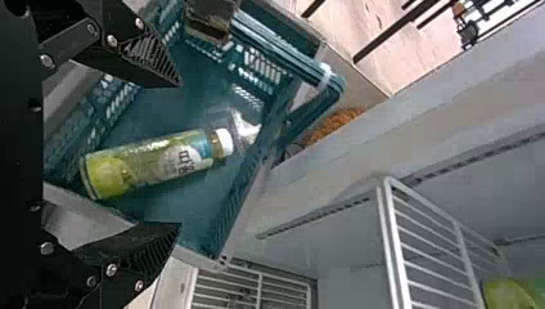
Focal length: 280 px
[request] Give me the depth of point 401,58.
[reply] 46.6 in, roughly.
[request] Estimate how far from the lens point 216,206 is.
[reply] That's 11.0 in.
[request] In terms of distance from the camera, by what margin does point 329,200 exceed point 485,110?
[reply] About 5.7 in.
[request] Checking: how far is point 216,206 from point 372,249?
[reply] About 14.4 in.
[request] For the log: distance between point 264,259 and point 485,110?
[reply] My estimate is 21.2 in.
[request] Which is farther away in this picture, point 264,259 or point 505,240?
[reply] Point 264,259 is further.
